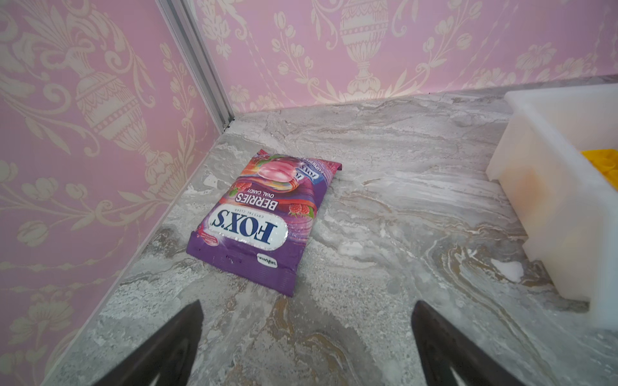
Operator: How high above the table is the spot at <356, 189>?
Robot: It's 0.0 cm up.
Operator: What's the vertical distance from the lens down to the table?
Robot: It's 19.8 cm up.
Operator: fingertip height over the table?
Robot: The drop is 9.7 cm.
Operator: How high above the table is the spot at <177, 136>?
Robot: It's 2.3 cm up.
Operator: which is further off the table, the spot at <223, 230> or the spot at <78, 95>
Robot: It's the spot at <78, 95>.
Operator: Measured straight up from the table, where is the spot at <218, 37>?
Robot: It's 12.9 cm up.
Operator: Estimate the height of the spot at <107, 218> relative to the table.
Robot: Its height is 1.7 cm.
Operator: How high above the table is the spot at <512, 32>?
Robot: Its height is 6.6 cm.
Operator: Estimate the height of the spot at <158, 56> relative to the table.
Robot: It's 13.5 cm up.
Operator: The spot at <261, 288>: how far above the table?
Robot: Its height is 0.0 cm.
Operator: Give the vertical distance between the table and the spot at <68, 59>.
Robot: Its height is 17.1 cm.
